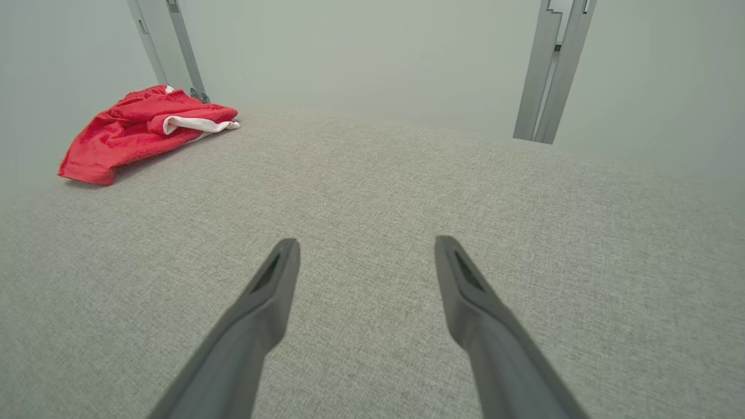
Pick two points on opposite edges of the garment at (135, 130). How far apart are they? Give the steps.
Actual span ≈ 19.8 cm
Edge pixels: (59, 171), (196, 98)
Span in the image = √((196 − 59)² + (171 − 98)²) = 155 px
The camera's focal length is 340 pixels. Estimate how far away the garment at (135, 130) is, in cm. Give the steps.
Depth = focal length × actual span ÷ span in the image = 340 × 19.8 ÷ 155 = 43.4 cm
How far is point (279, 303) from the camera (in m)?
0.09
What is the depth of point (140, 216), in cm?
30.9
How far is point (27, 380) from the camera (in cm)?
20.6
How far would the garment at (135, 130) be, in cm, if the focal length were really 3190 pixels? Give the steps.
Depth = focal length × actual span ÷ span in the image = 3190 × 19.8 ÷ 155 = 407.5 cm
